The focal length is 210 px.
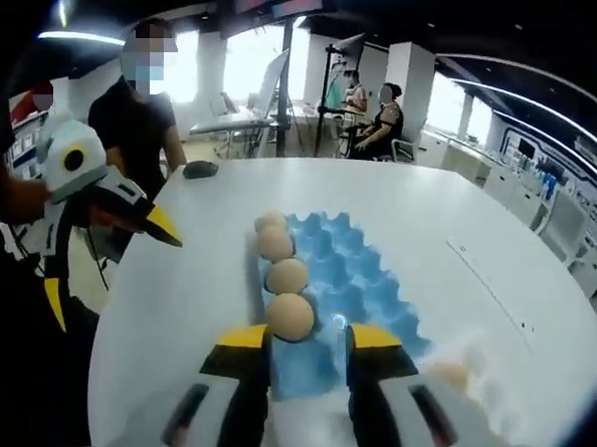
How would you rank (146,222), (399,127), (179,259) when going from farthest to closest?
1. (399,127)
2. (179,259)
3. (146,222)

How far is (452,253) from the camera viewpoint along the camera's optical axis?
312mm

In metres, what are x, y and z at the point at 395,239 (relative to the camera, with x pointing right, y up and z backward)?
(0.166, -0.027, -0.336)

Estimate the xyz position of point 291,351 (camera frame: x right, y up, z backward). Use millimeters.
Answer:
(-6, -105, -152)

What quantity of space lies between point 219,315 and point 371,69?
5.24 metres

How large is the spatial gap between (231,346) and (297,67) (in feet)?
15.56

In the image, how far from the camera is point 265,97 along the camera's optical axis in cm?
61.9

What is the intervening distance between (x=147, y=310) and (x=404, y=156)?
234.9 cm

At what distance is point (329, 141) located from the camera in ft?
6.57

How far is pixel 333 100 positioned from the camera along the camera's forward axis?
1.61m

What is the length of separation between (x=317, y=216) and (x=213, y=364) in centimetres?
26.8

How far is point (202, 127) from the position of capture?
1.863 ft

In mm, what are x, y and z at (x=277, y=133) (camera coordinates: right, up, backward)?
(-85, 362, -792)

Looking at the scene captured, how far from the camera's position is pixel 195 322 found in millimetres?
189

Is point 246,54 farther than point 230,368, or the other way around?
point 246,54

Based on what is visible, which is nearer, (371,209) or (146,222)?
(146,222)

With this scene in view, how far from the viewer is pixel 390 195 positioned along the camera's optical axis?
48.5 cm

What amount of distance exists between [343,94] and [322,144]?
1.784 feet

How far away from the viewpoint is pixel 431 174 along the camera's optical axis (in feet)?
2.36

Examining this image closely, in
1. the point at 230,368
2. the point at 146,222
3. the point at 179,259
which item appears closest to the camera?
the point at 230,368

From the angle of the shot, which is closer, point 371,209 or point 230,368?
point 230,368

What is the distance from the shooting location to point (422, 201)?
482 mm

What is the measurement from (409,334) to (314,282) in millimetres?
114
